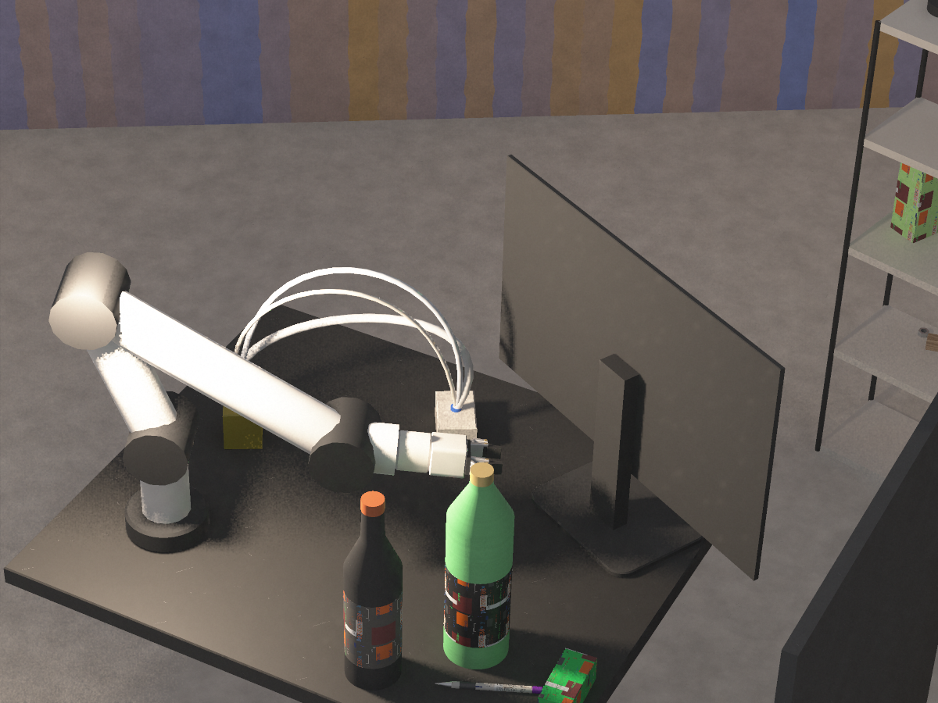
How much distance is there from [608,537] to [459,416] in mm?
304

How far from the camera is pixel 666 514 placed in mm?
3537

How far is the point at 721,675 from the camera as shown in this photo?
4.525 m

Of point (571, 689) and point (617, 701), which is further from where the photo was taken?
point (617, 701)

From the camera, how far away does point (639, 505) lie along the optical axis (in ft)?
11.650

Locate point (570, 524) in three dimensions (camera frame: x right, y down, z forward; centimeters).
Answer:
(14.3, 24.5, 351.6)

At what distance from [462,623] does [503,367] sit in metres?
2.005

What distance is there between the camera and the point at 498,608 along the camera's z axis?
10.633 feet

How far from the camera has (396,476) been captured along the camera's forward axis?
11.829 feet

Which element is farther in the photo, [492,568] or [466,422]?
[466,422]

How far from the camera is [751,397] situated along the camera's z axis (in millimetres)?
3153

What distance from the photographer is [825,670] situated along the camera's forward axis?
295.9 centimetres

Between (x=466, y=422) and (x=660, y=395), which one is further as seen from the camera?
(x=466, y=422)

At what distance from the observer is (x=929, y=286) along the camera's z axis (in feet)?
15.220

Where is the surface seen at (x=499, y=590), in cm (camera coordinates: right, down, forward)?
(4.0, 31.0, 322.2)

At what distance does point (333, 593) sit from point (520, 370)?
456 millimetres

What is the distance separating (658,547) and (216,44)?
2.680m
